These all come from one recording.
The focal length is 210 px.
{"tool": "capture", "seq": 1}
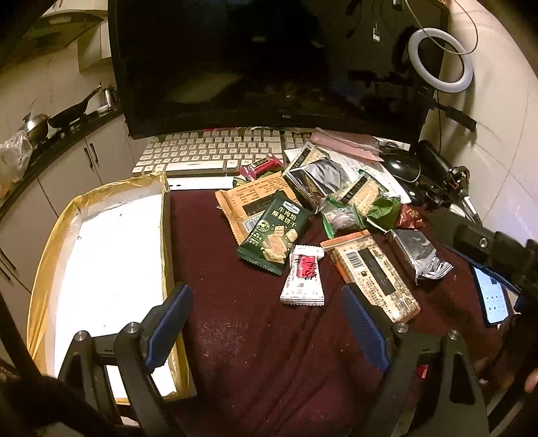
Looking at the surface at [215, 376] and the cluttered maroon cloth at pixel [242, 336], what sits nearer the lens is the surface at [215, 376].
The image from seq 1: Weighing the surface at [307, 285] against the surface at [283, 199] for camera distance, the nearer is the surface at [307, 285].
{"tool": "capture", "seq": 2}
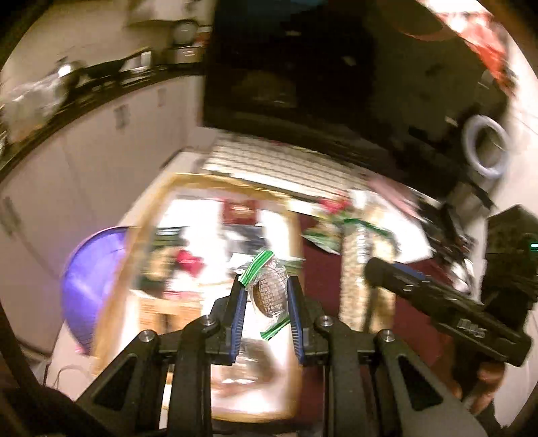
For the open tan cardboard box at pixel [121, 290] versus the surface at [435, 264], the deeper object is the surface at [435, 264].
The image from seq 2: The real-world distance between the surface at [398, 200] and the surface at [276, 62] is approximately 15.0 inches.
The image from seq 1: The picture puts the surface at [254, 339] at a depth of 6.2 inches.
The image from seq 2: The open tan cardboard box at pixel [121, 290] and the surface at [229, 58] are 15.8 inches apart.
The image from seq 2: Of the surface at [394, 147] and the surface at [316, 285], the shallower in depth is the surface at [316, 285].
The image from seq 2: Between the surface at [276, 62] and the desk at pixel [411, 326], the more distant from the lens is the surface at [276, 62].
